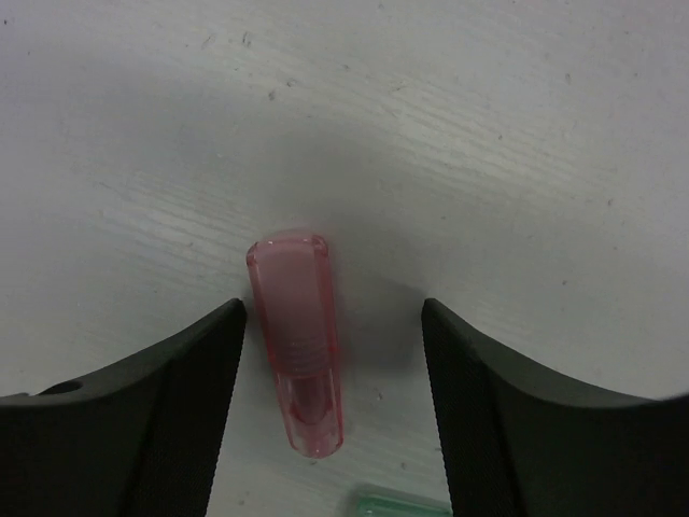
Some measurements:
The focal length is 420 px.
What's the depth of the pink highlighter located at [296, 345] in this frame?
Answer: 5.7 inches.
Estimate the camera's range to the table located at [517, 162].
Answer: 5.6 inches.
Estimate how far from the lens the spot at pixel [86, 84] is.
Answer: 5.4 inches.
